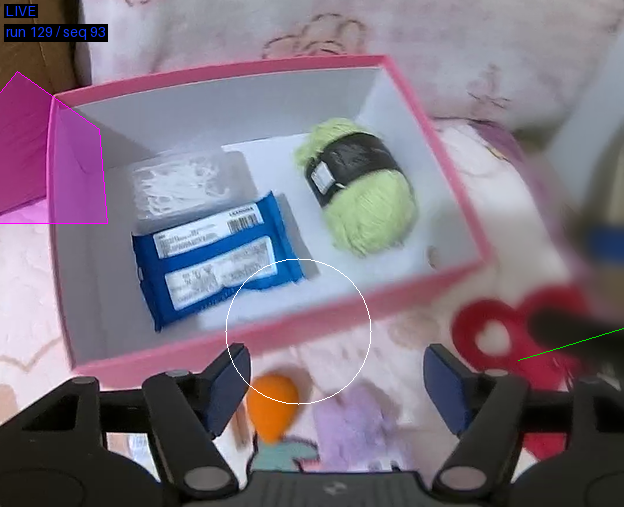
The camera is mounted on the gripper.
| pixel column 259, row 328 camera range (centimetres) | 23.4 |
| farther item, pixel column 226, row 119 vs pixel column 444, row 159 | pixel column 226, row 119 |
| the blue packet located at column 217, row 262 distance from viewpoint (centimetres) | 33.4 |
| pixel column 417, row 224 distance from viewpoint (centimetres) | 37.2 |
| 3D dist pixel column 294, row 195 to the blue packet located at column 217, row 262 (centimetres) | 10.5 |
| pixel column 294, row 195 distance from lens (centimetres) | 39.8 |
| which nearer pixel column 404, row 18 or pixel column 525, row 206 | pixel column 404, row 18 |
